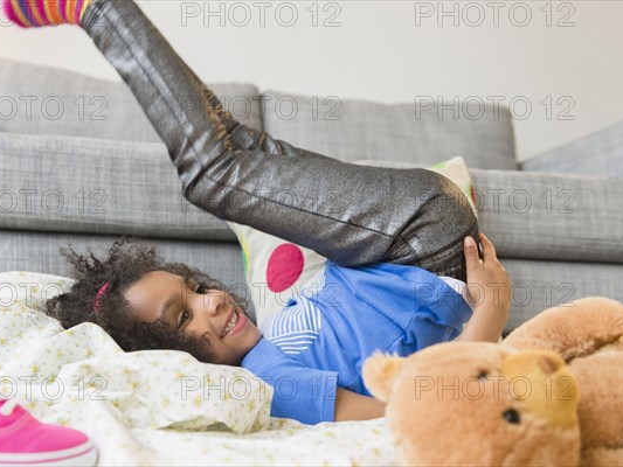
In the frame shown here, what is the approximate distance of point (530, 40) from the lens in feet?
8.46

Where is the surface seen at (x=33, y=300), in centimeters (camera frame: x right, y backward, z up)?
(-46, -113, -11)

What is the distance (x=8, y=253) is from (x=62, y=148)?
243 mm

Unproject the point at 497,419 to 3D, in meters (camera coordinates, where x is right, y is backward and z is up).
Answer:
(0.14, -0.54, -0.14)

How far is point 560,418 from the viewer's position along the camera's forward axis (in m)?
0.54

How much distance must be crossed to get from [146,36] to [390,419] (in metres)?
0.82

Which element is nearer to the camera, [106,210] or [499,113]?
[106,210]

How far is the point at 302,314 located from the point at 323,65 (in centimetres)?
139

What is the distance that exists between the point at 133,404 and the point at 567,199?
1.22 metres

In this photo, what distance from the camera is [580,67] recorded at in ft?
8.63

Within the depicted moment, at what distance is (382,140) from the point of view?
208 centimetres

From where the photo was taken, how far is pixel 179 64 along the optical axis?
1153mm

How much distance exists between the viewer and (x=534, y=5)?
2578mm

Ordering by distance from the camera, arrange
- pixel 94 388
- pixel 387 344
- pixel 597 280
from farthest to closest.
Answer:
pixel 597 280 > pixel 387 344 > pixel 94 388

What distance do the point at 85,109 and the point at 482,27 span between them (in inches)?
56.9

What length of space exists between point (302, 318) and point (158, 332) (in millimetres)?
248

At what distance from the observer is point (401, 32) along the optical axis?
2430 mm

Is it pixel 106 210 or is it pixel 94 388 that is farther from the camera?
pixel 106 210

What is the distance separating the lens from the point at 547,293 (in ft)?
5.32

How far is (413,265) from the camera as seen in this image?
1.12 m

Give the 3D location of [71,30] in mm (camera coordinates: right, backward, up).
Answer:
(-756, -2169, 640)

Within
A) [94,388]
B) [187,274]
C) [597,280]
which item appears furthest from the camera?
[597,280]

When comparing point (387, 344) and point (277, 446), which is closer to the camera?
point (277, 446)
